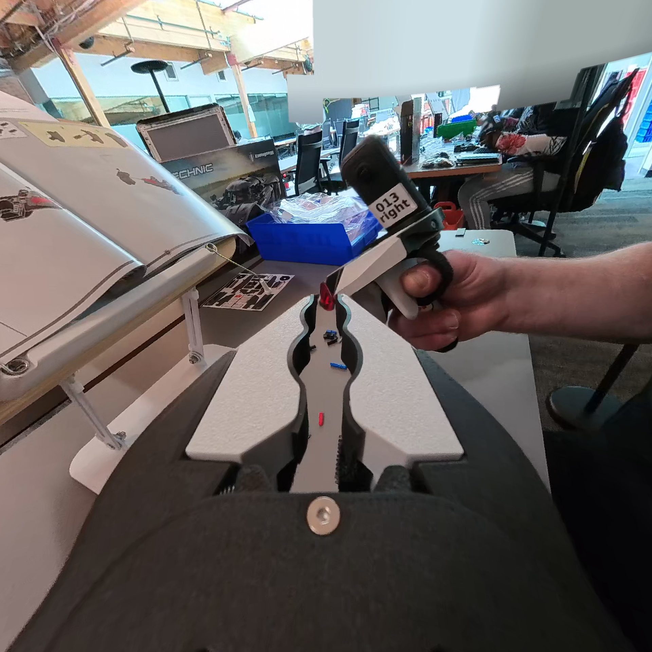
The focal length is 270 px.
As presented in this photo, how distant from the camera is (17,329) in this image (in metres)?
0.177

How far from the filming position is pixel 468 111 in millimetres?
2978

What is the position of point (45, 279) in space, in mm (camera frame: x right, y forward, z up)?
(-199, 194, 33)

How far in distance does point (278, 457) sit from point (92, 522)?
0.122 feet

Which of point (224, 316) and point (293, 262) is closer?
point (224, 316)

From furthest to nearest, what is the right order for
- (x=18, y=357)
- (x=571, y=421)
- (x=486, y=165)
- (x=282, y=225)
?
(x=486, y=165), (x=571, y=421), (x=282, y=225), (x=18, y=357)

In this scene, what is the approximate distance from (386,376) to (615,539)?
24.9 centimetres

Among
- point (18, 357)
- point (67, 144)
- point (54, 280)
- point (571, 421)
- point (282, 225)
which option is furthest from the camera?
point (571, 421)

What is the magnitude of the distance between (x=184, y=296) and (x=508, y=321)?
13.98 inches

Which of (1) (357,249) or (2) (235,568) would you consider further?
(1) (357,249)

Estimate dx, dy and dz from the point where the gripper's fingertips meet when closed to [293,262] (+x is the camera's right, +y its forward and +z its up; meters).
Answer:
(-0.083, 0.548, 0.147)

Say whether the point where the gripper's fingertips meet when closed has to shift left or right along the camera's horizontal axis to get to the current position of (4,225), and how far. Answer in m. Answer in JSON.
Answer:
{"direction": "left", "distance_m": 0.226}

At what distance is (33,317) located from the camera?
0.603 ft

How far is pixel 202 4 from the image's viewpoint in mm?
4638

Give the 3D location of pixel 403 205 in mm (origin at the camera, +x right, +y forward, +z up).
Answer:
(75, 263, 116)

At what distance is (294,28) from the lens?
4930 mm

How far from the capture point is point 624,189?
2.822m

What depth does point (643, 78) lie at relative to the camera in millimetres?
2984

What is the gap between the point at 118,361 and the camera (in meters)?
0.472

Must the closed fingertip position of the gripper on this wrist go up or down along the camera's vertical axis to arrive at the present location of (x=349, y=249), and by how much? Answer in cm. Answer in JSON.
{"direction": "up", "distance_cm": 15.0}

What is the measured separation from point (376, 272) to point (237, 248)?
0.633 meters

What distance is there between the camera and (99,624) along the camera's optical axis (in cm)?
3.8

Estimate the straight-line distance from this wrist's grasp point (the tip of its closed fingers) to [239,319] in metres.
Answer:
0.401

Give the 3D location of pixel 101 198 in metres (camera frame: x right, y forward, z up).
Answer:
(-0.214, 0.261, 0.121)

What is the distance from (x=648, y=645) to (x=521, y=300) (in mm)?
226

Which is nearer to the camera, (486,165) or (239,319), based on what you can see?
(239,319)

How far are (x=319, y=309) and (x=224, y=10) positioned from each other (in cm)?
708.7
